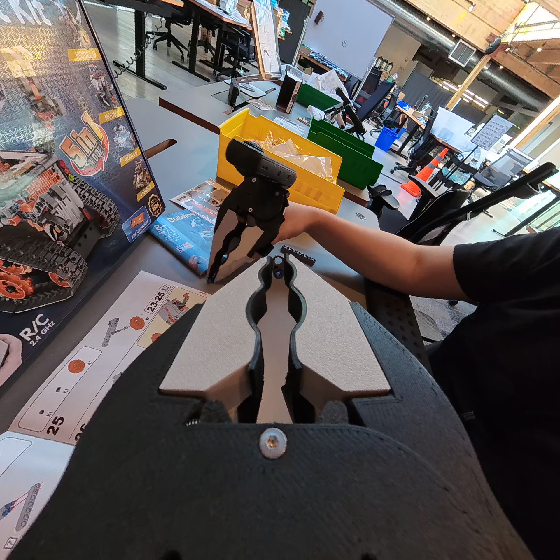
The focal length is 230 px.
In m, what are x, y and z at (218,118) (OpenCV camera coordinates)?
(-0.207, -0.543, 0.788)

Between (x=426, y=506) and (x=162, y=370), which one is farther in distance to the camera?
(x=162, y=370)

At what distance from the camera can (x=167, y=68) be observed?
321.3 centimetres

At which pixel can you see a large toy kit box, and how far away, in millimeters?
[60,181], 207 millimeters

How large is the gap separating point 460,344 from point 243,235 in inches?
15.09

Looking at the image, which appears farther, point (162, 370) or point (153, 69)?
point (153, 69)

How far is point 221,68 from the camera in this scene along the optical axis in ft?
13.138

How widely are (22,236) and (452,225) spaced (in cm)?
157.5

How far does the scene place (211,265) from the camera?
330 mm

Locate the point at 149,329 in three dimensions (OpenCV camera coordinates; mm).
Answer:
(-147, 56, 263)

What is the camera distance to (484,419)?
0.309 metres

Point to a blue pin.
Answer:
[278,273]

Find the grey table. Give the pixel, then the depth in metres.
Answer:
(181, 169), 0.496 metres

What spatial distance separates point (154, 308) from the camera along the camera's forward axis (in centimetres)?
28.2

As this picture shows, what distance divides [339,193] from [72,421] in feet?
1.712

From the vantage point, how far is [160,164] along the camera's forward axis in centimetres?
47.8

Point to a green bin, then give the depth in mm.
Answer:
(348, 157), 795 mm

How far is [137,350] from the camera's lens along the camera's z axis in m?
0.244

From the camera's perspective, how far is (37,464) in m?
0.164

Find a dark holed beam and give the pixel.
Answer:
[298, 254]

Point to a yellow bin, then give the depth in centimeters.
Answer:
(315, 187), 50.2 centimeters

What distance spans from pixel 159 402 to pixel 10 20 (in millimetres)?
290

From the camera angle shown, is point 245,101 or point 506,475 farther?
point 245,101
